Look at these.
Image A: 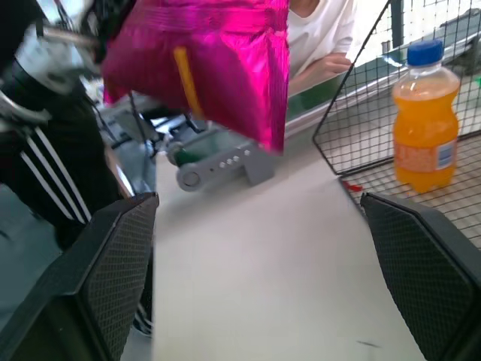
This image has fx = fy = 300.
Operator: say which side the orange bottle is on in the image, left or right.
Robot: right
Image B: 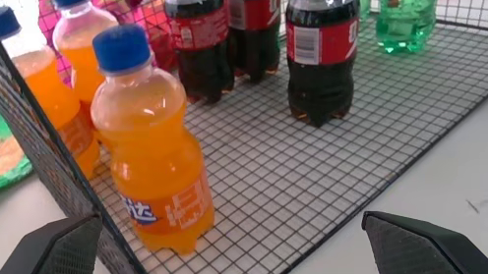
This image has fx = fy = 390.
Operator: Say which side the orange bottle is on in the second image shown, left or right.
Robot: left
